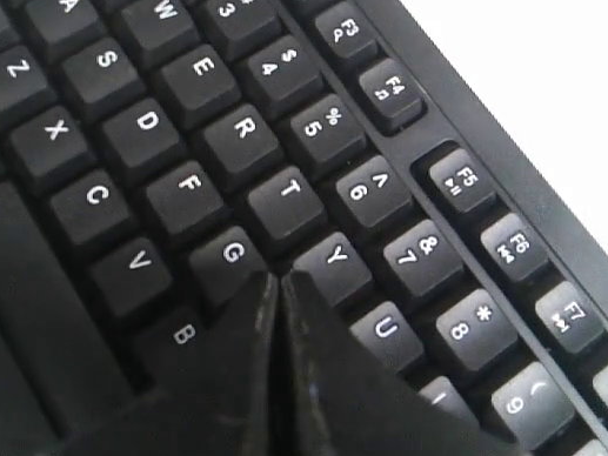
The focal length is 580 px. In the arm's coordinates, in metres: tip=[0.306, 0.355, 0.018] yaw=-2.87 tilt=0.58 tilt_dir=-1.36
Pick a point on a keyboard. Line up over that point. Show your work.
Keyboard: pixel (239, 111)
Where the gripper would land: (276, 342)
Gap right in the image ≈ -0.010 m
Gap up in the image ≈ 0.054 m
Image right, in the arm's axes = (cos(yaw), sin(yaw)) = (cos(-2.87), sin(-2.87)) = (-0.963, -0.268)
Image up, in the arm's axes = (-sin(yaw), cos(yaw)) = (0.268, -0.963)
Move = gap right · image right + gap up · image up = -0.010 · (-0.963, -0.268) + 0.054 · (0.268, -0.963) = (0.024, -0.049) m
Goal = tip + move = (0.306, 0.355) + (0.024, -0.049) = (0.330, 0.306) m
Distance to move = √(0.024² + (-0.049)²) = 0.055 m
Lined up to begin with (within 0.02 m)? 0.055 ≥ 0.02, so no
